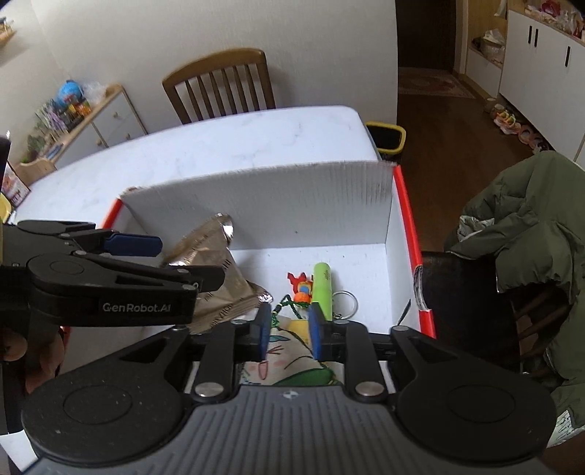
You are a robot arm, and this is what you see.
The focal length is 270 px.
Measure the silver snack bag seen at (236, 292) to the red-orange toy seen at (301, 288), straight line.
A: 0.133 m
B: 0.060 m
C: 0.291 m
D: 0.027 m
B
Need depth of the silver snack bag seen at (236, 292) from the camera.
A: 0.247 m
B: 0.380 m
C: 0.160 m
A
Which is at less depth: the red-orange toy seen at (301, 288) or the printed cloth pouch seen at (288, 358)?
A: the printed cloth pouch
B: the red-orange toy
A
What's the depth of the green tube seen at (322, 288) in this frame?
A: 0.128 m
B: 0.070 m
C: 0.420 m
D: 0.231 m
D
From the camera, how far is the white cardboard box seen at (274, 204)?
A: 0.248 m
B: 0.504 m
C: 0.354 m
A
The spot at pixel (251, 95) is how far from the camera?
A: 1.657 m
B: 0.989 m
B
Tell me how far into the scene the spot at pixel (351, 126) sits, measured from the camera.
A: 0.053 m
B: 0.105 m
C: 0.419 m
D: 0.210 m
C
